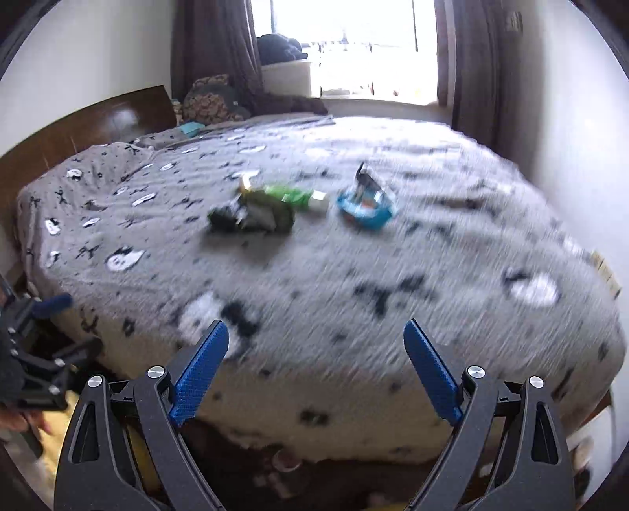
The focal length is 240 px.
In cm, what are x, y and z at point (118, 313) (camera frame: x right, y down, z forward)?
(-26.4, 7.4, 24.2)

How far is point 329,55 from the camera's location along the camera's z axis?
151.3 centimetres

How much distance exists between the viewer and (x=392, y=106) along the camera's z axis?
140.6cm

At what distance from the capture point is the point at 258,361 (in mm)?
196

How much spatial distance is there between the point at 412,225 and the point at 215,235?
292 mm

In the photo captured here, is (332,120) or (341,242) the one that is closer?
(341,242)

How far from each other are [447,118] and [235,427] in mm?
1945

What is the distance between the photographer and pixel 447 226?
1.047 feet

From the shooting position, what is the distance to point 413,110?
1.382 metres

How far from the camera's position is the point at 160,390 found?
6.1 centimetres

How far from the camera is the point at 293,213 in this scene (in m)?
0.335

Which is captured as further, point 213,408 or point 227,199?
point 227,199

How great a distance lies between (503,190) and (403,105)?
4.456 feet

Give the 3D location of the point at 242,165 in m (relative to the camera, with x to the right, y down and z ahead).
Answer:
(-0.194, -0.254, 0.610)

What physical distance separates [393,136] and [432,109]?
1012 mm

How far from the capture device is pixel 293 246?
1.016ft

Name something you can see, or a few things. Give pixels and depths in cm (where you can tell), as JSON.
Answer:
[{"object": "white wall", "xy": [581, 157]}, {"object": "blue bag", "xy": [365, 204], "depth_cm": 33.5}, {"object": "green wrappers", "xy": [259, 212], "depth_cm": 33.3}, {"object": "blanket", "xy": [393, 275], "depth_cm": 25.1}]

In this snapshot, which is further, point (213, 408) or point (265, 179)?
point (265, 179)
